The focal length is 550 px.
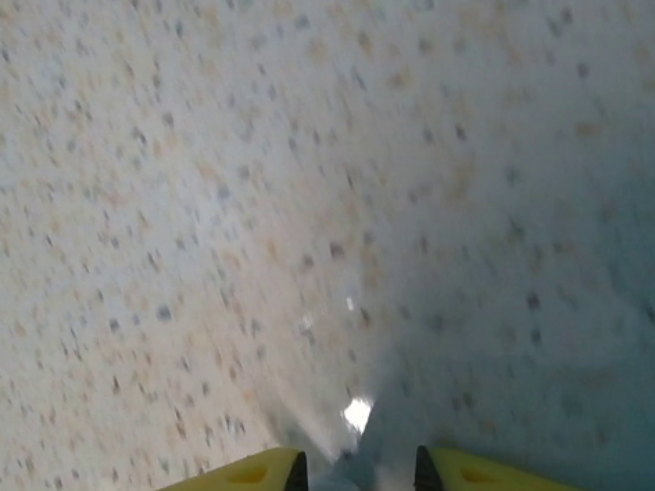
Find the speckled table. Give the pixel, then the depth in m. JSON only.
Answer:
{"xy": [324, 142], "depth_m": 0.104}

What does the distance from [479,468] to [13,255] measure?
0.478 ft

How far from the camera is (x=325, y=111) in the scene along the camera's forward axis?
0.341ft

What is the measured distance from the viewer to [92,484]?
0.14 metres

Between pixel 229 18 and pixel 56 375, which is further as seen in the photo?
pixel 56 375

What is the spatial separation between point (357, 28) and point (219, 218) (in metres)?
0.05

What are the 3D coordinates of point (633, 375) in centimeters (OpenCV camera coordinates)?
(4.4, 1.9, 7.5)

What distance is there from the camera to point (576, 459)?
0.261 feet

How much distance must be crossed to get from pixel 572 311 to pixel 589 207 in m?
0.02

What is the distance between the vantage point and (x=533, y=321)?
0.272 feet

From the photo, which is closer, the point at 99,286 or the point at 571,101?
the point at 571,101

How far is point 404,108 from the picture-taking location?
0.312ft

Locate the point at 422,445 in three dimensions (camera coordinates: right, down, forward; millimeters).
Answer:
(16, 34, 89)

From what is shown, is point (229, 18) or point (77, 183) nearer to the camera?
point (229, 18)

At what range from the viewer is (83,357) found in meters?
0.14

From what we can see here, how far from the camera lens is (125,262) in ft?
0.44

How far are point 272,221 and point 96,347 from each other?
66 millimetres

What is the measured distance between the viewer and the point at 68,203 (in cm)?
14.7
